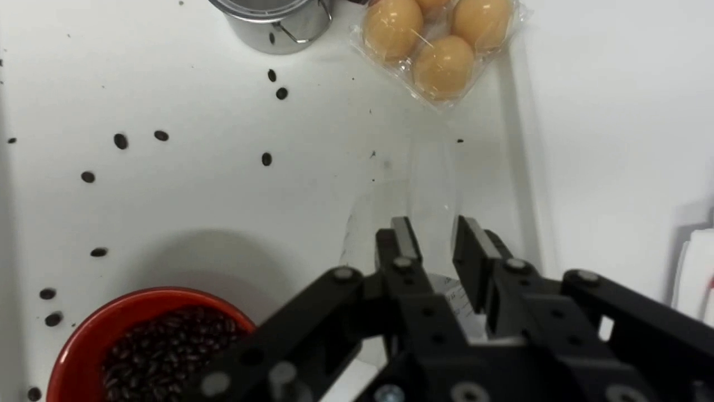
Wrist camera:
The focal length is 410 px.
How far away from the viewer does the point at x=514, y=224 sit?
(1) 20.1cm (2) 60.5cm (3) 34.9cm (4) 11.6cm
(3) 34.9cm

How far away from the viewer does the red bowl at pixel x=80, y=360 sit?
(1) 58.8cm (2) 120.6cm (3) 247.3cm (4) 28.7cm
(4) 28.7cm

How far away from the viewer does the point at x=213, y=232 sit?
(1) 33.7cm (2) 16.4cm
(1) 33.7cm

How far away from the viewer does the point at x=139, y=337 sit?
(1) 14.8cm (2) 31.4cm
(2) 31.4cm

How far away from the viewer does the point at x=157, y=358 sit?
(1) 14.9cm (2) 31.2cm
(2) 31.2cm

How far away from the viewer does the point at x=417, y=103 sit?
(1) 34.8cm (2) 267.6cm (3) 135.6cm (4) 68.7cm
(1) 34.8cm

